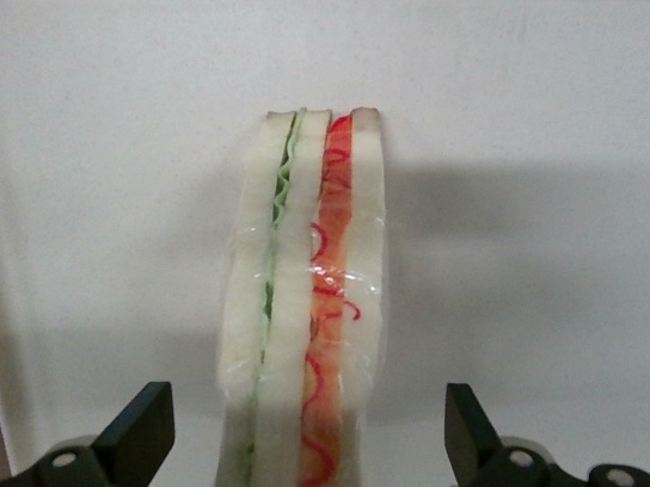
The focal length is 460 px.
Operator: How far does the spot at column 227, row 324 lie from the point of view of this shot? Roughly is fine.
Robot: Approx. 14 cm
Operator: Who's farther from the camera here, the spot at column 419, row 241 or the spot at column 224, row 362?
Robot: The spot at column 419, row 241
Operator: What's the distance to the spot at column 273, row 148 from the camera position? Roughly is fine.
Robot: Approx. 18 cm
Operator: Tell me how far into the scene the spot at column 224, row 209 sits, measured from the camera. Roughly is fine.
Robot: Approx. 20 cm
